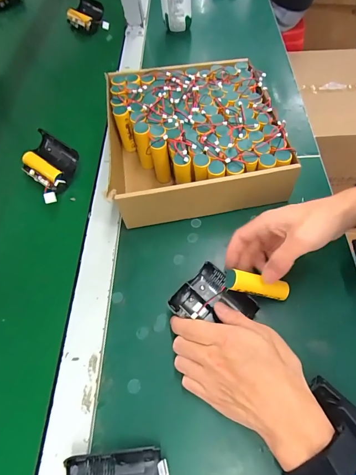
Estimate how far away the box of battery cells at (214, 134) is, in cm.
44.7
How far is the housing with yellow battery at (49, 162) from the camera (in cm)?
43.8
